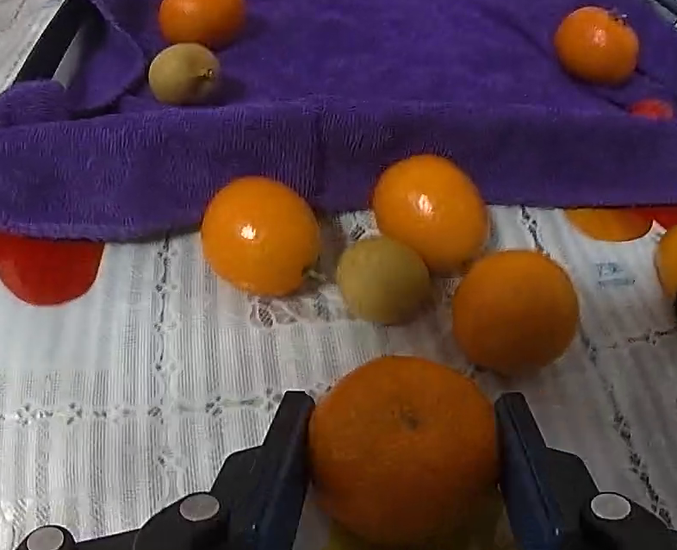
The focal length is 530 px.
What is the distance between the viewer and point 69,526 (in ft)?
0.34

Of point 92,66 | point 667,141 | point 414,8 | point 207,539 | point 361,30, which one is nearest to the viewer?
point 207,539

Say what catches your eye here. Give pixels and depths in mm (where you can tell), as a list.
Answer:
- stemmed orange (595,45): 214 mm
- small red fruit (650,109)
- purple towel (378,45): 237 mm

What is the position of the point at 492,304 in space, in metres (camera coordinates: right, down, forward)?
(0.038, 0.007, 0.127)

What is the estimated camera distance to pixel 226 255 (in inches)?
5.32

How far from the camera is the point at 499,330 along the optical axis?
0.415 feet

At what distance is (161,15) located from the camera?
0.21 m

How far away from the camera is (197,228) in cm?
16.4

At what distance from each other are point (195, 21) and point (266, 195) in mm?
121

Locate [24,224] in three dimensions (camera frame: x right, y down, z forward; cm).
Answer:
(-10.0, -1.5, 14.6)

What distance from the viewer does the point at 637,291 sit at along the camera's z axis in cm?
16.2

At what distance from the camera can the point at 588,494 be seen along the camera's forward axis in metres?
0.08

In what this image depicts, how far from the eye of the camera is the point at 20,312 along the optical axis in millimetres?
139

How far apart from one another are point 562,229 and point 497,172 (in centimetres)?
3.6

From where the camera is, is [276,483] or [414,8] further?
[414,8]

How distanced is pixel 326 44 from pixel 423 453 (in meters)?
0.20

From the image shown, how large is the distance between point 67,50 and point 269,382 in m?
0.17

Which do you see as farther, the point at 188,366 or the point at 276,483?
the point at 188,366
